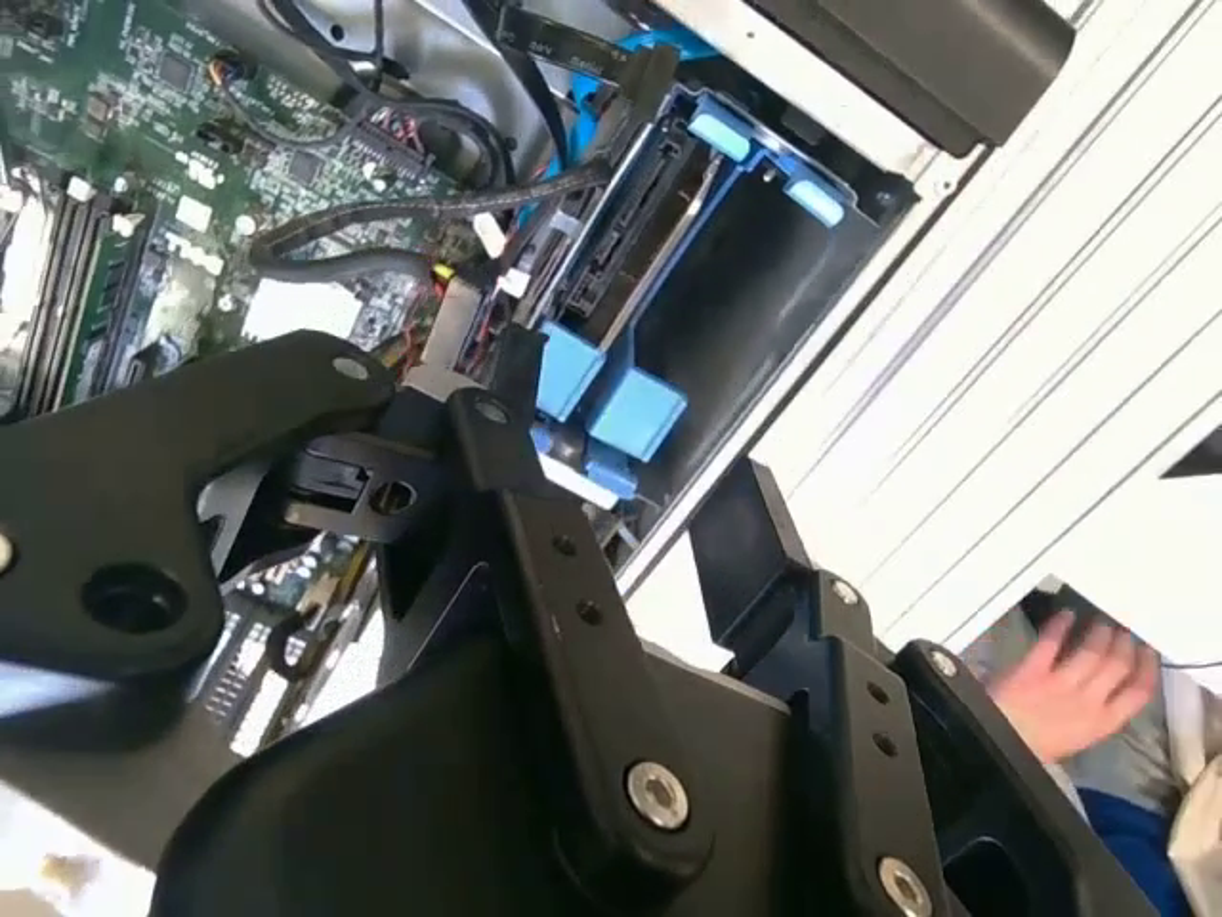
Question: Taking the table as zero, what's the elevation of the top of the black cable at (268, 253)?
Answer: about 19.1 cm

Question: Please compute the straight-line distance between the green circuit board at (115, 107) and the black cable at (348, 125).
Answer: about 10.3 cm

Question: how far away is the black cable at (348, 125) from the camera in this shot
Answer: about 31.7 cm

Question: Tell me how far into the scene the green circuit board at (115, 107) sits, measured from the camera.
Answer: about 32.2 cm

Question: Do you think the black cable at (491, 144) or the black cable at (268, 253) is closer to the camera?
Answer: the black cable at (268, 253)

